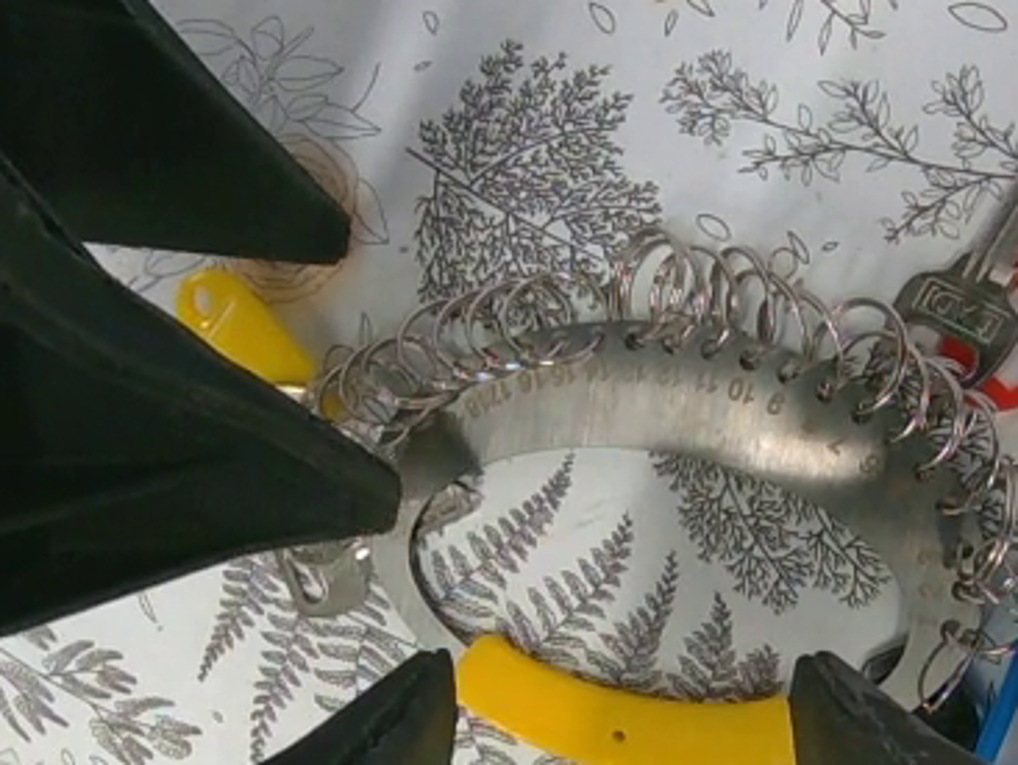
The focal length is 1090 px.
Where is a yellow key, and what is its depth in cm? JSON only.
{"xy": [221, 310], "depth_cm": 25.0}
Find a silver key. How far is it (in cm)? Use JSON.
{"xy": [963, 301], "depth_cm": 20.8}
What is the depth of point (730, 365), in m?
0.216
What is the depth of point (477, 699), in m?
0.240
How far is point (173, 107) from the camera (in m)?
0.210
